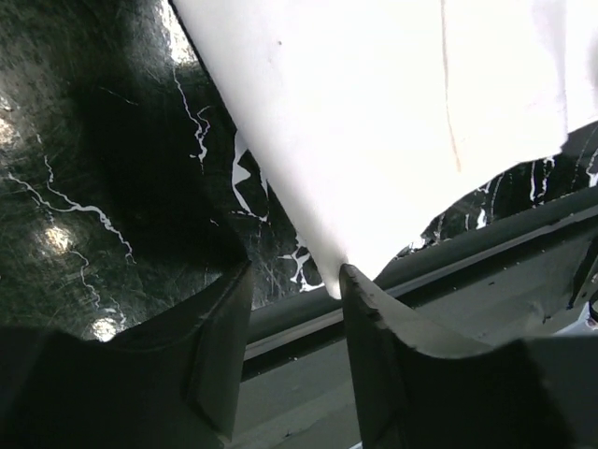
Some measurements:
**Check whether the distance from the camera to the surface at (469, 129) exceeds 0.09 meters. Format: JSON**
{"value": true}

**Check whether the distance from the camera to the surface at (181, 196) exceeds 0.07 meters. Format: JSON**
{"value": true}

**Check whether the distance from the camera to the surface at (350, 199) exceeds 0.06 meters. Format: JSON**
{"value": true}

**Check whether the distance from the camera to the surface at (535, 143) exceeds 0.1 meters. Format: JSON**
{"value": true}

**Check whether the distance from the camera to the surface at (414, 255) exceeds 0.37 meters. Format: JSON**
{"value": false}

